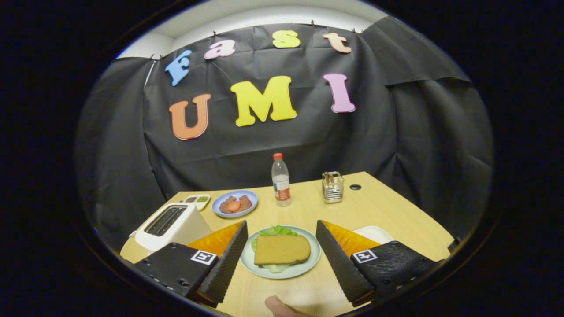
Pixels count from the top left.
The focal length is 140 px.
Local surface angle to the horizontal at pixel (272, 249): 1°
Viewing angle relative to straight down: 74°
